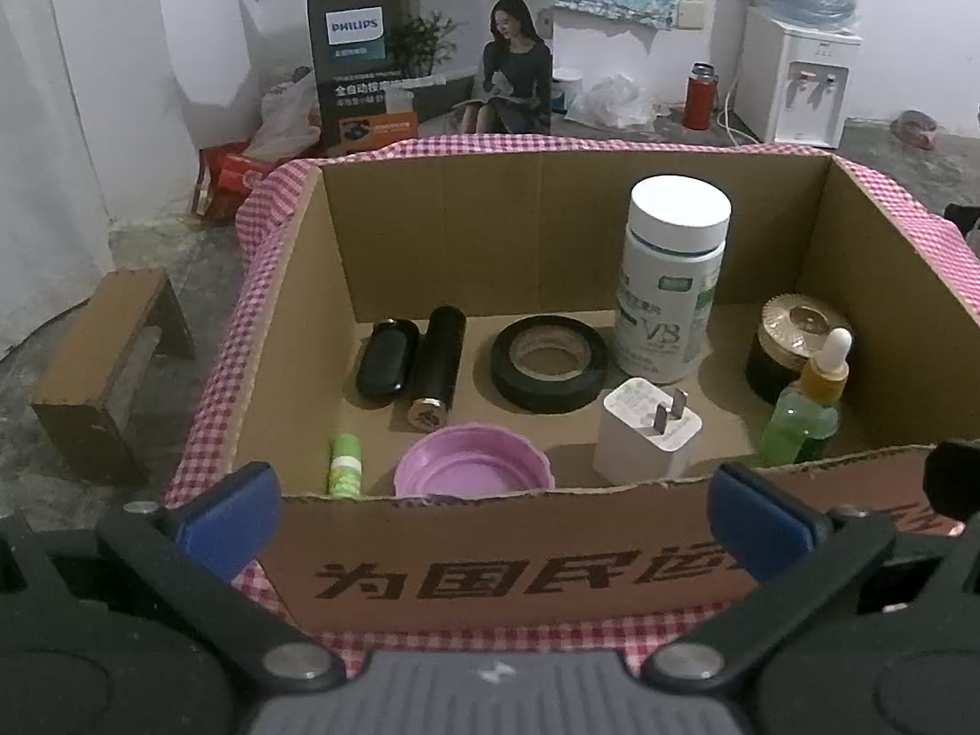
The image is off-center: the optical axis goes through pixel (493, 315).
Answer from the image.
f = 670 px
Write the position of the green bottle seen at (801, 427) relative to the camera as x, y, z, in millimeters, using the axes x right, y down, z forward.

(139, 51, 277)

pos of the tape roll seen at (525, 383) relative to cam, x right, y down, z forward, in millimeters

(15, 36, 350)

